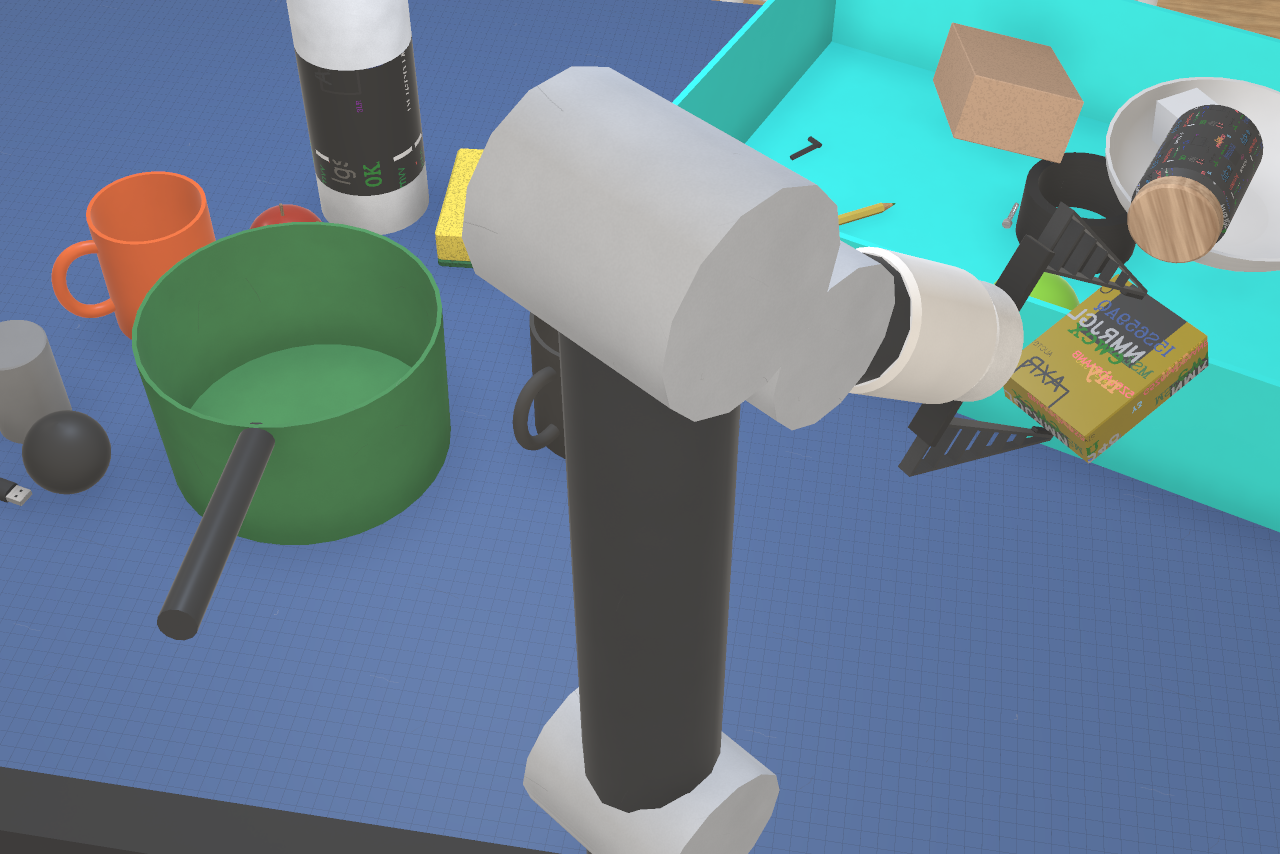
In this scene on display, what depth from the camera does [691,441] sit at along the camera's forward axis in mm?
534

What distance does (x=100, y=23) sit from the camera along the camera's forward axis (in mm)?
1502

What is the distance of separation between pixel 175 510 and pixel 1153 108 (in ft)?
2.626

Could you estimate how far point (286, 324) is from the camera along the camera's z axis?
117.6 centimetres

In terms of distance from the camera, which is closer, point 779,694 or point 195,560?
point 195,560

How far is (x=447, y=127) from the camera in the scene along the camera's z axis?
4.569 ft

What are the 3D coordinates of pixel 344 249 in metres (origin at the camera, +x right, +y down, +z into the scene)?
(-0.208, -0.125, 1.129)

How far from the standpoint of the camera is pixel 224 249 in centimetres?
110.9

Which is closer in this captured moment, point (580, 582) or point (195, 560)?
point (580, 582)

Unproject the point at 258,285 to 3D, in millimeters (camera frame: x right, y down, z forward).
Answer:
(-271, -101, 1143)

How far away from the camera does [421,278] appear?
3.589ft

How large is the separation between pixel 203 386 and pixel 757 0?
175.0cm

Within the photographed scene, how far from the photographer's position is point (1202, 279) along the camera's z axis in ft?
4.121

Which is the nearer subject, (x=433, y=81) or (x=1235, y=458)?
(x=1235, y=458)

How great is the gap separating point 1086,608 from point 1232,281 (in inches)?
14.33

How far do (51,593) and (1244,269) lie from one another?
85.6cm

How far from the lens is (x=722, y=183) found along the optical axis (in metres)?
0.463
